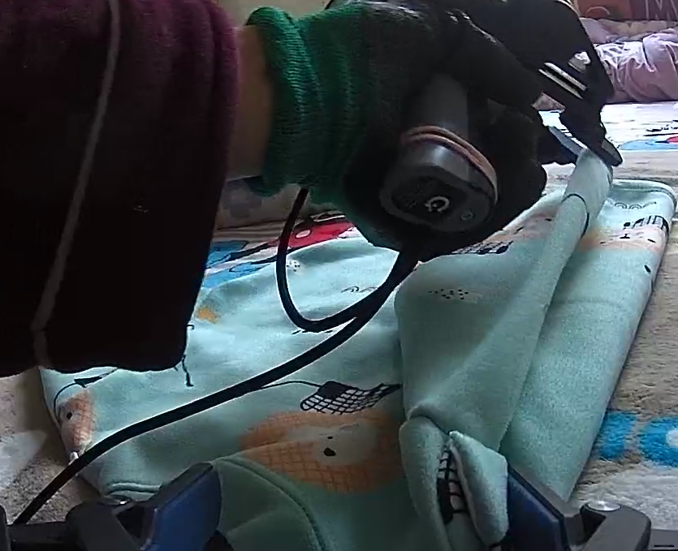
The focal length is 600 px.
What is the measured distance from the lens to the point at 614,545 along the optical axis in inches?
2.91

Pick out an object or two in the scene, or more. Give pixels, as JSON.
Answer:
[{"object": "black cable", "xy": [218, 398]}]

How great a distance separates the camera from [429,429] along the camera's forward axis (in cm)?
14.8

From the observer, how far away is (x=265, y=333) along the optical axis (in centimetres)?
31.8

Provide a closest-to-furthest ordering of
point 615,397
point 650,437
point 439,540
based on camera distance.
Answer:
point 439,540
point 650,437
point 615,397

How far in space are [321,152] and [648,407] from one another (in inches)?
5.67

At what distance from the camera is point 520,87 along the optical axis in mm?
249

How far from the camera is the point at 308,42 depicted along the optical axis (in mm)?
202

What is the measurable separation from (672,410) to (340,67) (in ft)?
0.538

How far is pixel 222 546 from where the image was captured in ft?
0.582

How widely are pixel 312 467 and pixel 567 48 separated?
9.40 inches

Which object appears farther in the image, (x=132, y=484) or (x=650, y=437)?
(x=132, y=484)

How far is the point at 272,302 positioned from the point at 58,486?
6.74 inches

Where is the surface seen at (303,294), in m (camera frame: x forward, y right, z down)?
(0.359, -0.021, 0.011)

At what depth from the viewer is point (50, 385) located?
294 mm

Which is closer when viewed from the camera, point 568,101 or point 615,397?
point 615,397

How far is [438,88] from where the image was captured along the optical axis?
0.742ft

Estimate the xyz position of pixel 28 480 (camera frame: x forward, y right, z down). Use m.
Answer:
(0.237, -0.142, 0.090)
